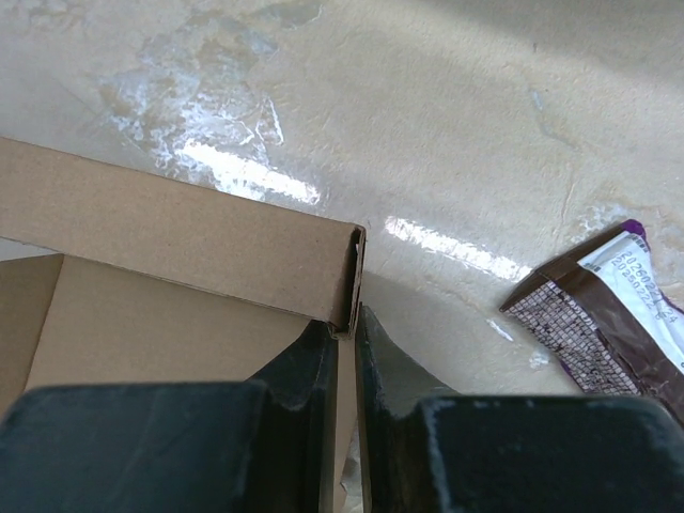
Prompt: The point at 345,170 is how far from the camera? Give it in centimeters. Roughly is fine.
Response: 19 cm

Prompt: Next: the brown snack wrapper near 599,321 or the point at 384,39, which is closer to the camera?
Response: the brown snack wrapper near 599,321

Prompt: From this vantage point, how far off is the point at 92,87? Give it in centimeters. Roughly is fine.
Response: 21 cm

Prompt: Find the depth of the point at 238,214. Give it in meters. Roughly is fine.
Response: 0.10 m

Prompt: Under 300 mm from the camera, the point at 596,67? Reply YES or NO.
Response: YES

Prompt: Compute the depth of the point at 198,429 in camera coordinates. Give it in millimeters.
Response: 32 mm

